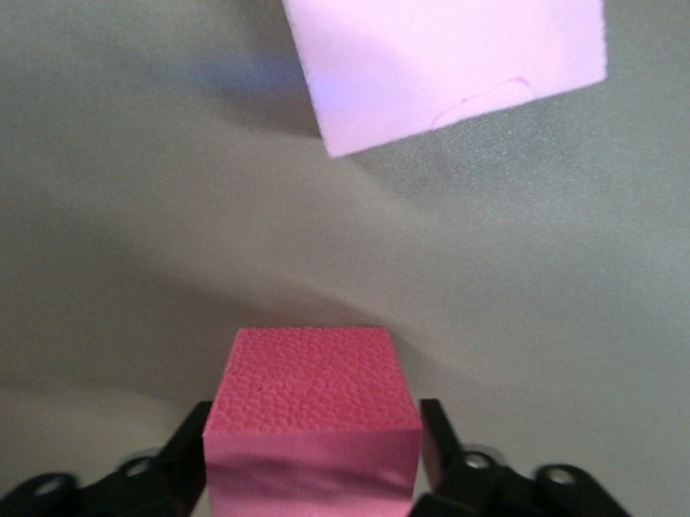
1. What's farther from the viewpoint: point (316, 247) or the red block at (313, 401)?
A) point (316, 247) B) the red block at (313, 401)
A
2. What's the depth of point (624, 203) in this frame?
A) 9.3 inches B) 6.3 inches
B
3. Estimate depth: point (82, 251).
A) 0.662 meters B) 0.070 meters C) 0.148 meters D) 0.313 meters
C
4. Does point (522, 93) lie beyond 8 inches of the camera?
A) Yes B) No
B
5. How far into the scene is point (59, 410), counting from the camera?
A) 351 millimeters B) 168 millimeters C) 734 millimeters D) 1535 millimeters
B
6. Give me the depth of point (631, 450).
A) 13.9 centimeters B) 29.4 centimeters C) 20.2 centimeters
C
